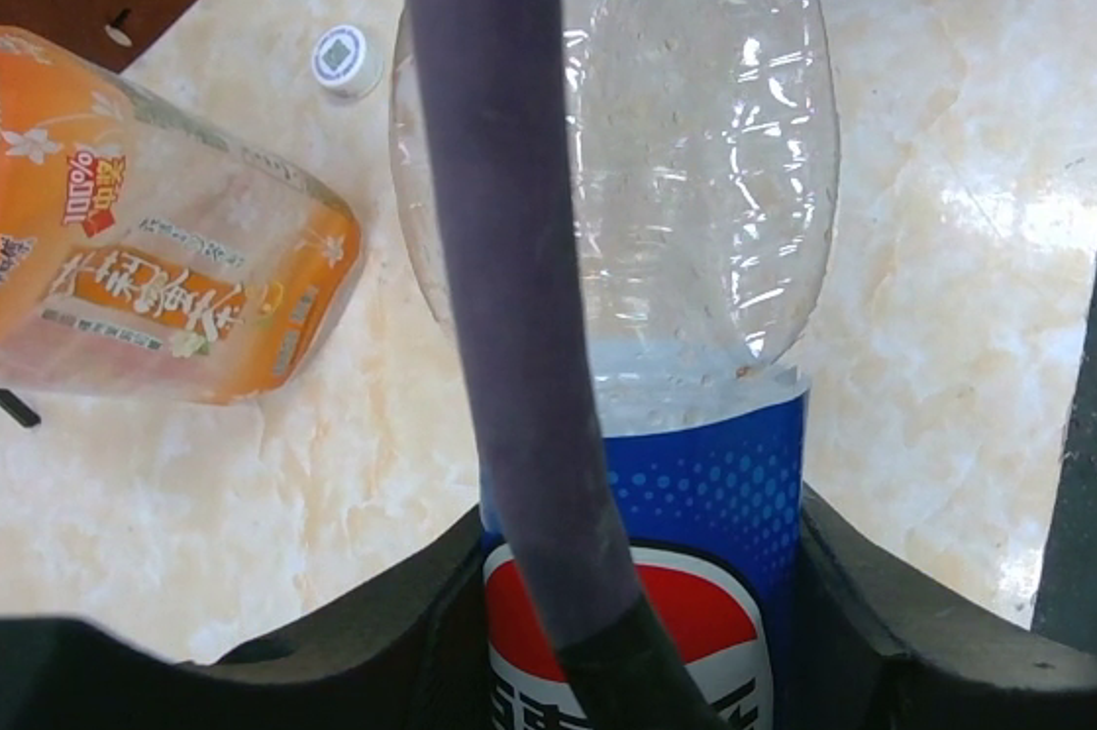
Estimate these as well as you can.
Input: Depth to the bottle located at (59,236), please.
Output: 24.1 centimeters
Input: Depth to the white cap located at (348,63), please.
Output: 36.2 centimeters
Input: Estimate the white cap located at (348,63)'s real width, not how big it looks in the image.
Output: 3.2 centimeters
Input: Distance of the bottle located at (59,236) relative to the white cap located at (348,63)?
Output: 15.9 centimeters
